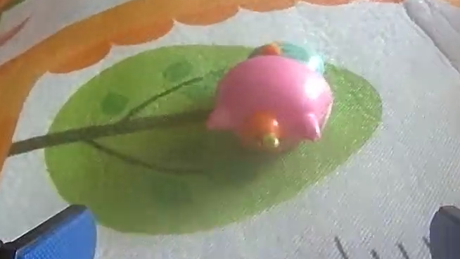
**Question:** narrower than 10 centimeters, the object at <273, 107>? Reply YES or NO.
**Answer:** YES

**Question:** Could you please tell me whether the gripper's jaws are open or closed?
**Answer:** Open, spread apart

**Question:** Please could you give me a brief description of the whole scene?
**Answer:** A shiny, rounded pink object with orange and teal parts rests on a pale surface printed with a green design. An orange scalloped border runs across the upper left of the surface. Two blue gripper tips are visible at the lower left and right edges of the view.

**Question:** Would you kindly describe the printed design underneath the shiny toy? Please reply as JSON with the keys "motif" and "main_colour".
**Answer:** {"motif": "leaf-like or tree-like shape with a branching stem", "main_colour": "green"}

